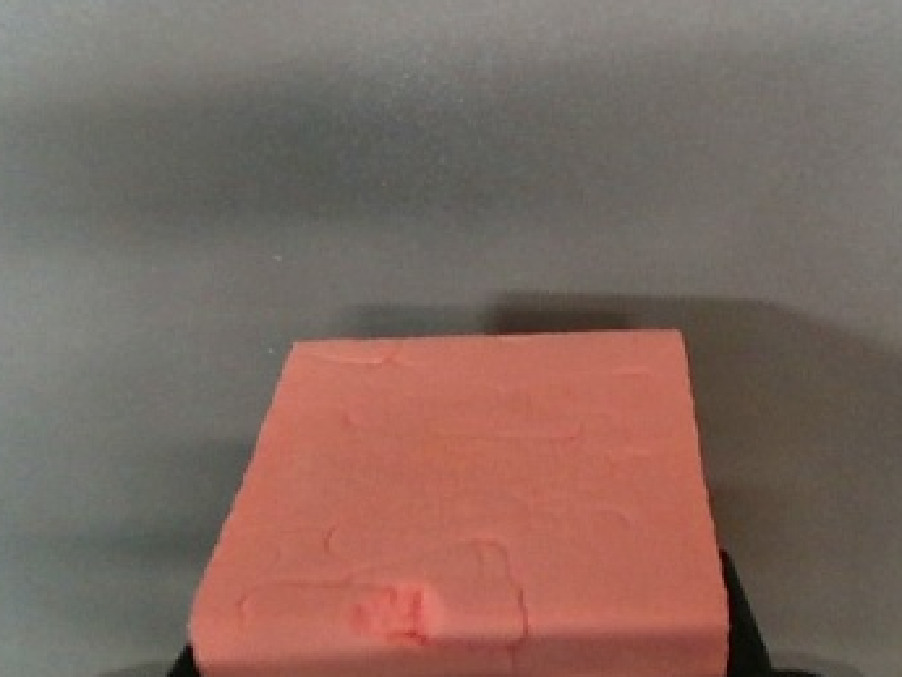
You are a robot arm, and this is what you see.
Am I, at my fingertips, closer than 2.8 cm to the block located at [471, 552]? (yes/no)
No.
